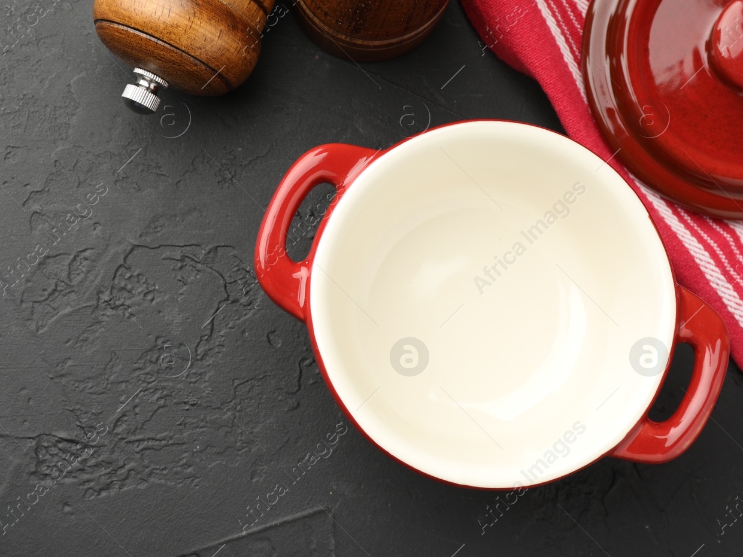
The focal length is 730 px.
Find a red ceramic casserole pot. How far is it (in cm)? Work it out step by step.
Position in the image: (493, 304)
Edge pixels: (270, 201), (711, 408)
Size in pixels = √((711 - 270)² + (408 - 201)²) = 487 px
Actual size ≈ 16.4 cm
Distance = focal length · actual size / size in pixels = 730 · 16.4 / 487 = 24.6 cm
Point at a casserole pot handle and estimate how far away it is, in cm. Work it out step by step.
Position in the image: (283, 212)
Edge pixels: (267, 295), (334, 143)
Size in pixels = √((334 - 267)² + (295 - 143)²) = 166 px
Actual size ≈ 5.2 cm
Distance = focal length · actual size / size in pixels = 730 · 5.2 / 166 = 22.9 cm
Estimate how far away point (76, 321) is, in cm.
27.6
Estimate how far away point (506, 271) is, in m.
0.262
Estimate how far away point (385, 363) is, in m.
0.253
